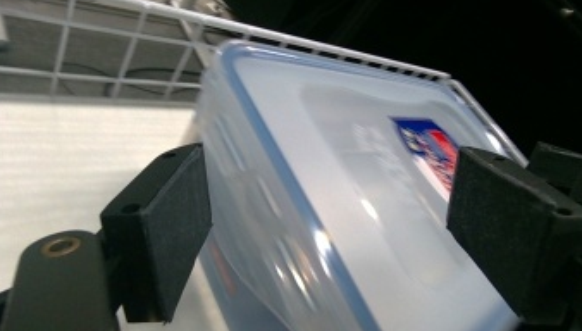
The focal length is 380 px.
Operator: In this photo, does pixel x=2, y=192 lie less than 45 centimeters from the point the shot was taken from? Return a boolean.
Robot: True
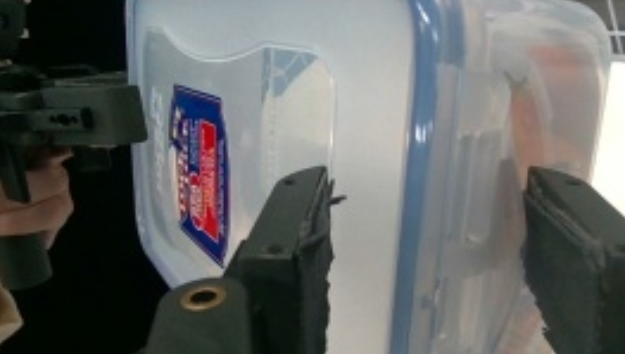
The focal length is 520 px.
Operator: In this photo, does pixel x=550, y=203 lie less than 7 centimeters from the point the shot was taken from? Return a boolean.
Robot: False
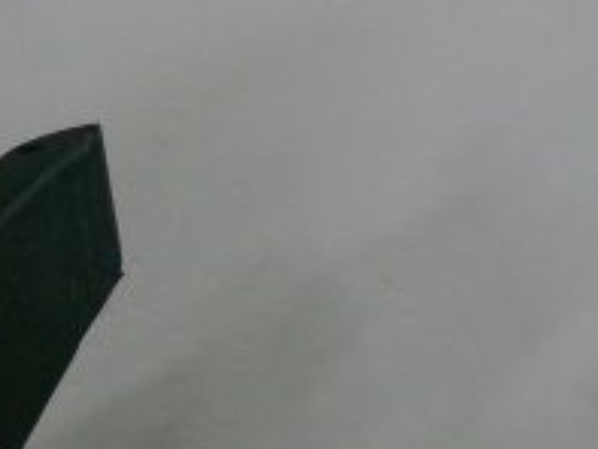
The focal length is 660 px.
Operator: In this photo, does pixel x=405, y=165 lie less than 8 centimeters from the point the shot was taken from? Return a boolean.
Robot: False
